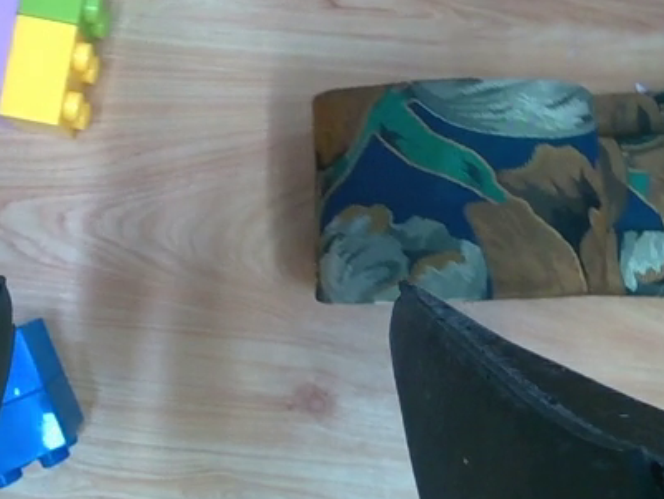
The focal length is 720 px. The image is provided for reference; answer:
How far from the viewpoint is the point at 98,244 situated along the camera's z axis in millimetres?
238

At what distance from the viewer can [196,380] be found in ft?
0.804

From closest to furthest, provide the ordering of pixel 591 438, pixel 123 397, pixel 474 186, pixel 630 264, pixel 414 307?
pixel 591 438 → pixel 414 307 → pixel 474 186 → pixel 123 397 → pixel 630 264

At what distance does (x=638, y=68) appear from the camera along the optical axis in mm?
276

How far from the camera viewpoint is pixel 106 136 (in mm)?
238

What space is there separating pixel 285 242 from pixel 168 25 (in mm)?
87

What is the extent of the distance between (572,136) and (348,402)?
11.4 centimetres

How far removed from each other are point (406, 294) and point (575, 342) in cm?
14.6

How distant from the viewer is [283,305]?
9.88 inches

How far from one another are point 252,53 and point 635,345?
170 mm

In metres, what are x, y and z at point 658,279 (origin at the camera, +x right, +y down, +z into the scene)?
(0.110, 0.010, 0.269)

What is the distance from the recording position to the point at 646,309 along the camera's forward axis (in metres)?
0.277

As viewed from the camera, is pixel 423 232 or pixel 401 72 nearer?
pixel 423 232

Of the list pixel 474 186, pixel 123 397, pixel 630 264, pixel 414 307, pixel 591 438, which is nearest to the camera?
pixel 591 438

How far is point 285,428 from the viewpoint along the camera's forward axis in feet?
0.825

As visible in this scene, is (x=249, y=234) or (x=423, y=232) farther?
(x=249, y=234)

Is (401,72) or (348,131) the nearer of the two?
(348,131)

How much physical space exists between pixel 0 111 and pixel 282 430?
0.463ft

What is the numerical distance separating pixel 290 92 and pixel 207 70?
0.099 feet

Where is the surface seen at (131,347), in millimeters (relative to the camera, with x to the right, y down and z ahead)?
(-69, 34, 241)

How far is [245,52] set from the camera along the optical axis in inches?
9.76

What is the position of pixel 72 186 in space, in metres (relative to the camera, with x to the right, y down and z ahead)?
(-0.090, -0.022, 0.236)

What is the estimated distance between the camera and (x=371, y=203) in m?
0.205
